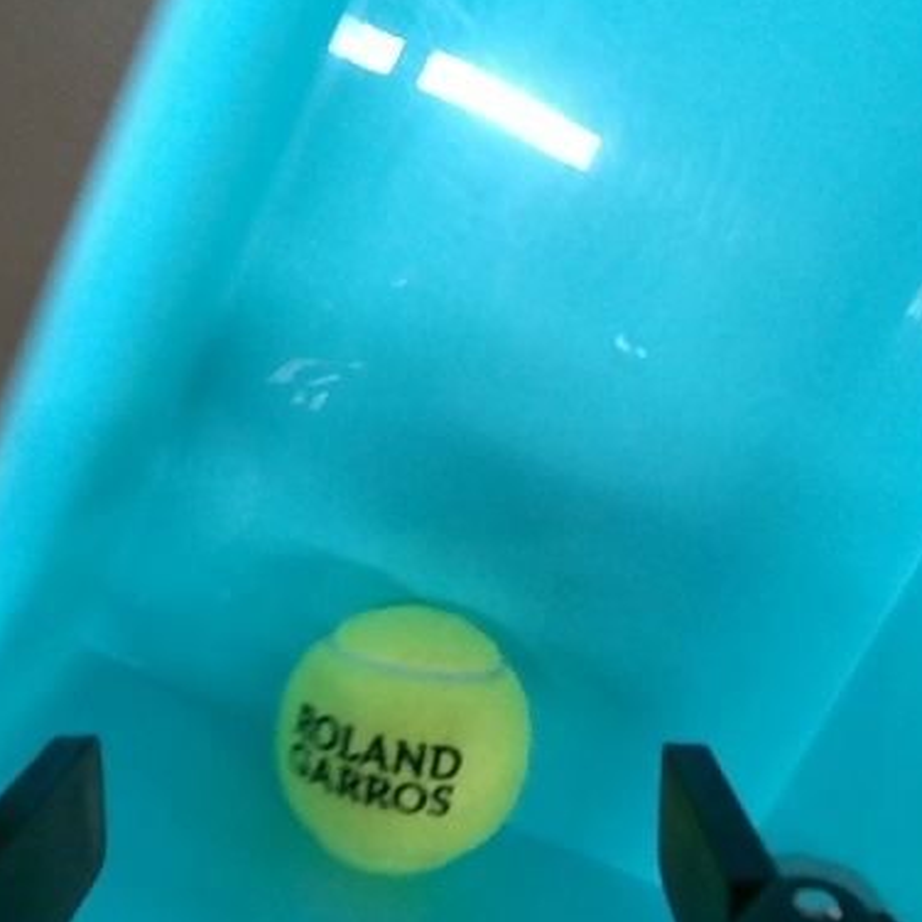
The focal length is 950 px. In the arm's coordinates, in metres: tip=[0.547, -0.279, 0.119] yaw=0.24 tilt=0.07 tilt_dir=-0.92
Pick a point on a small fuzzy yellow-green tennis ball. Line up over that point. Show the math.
Small fuzzy yellow-green tennis ball: pixel (405, 734)
Where the gripper would land: (400, 550)
Offset right in the image ≈ 0.002 m
Offset up in the image ≈ -0.029 m
Image right, in the arm's axes = (cos(yaw), sin(yaw)) = (cos(0.24), sin(0.24)) = (0.971, 0.238)
Image up, in the arm's axes = (-sin(yaw), cos(yaw)) = (-0.238, 0.971)
Move = offset right · image right + offset up · image up = 0.002 · (0.971, 0.238) + (-0.029) · (-0.238, 0.971) = (0.009, -0.028) m
New position = tip + move = (0.547, -0.279) + (0.009, -0.028) = (0.556, -0.307) m
Length of the move = √(0.009² + (-0.028)²) = 0.029 m
Already lined up (within 0.02 m)? 0.029 ≥ 0.02, so no
